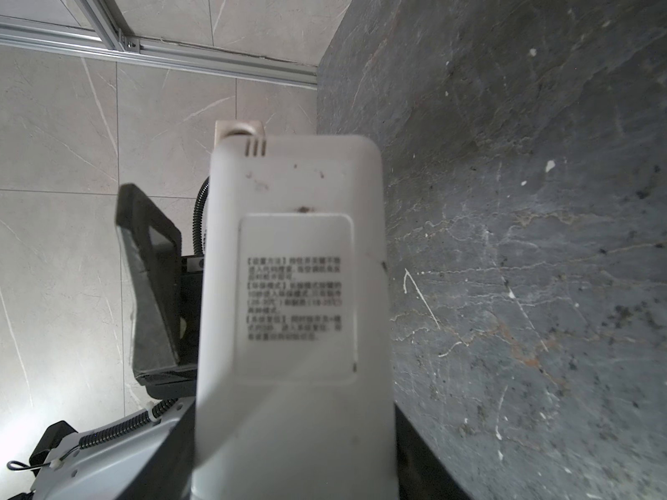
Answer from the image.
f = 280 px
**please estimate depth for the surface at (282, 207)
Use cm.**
8.4 cm

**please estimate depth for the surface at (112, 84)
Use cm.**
54.0 cm

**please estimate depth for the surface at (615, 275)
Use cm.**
15.8 cm

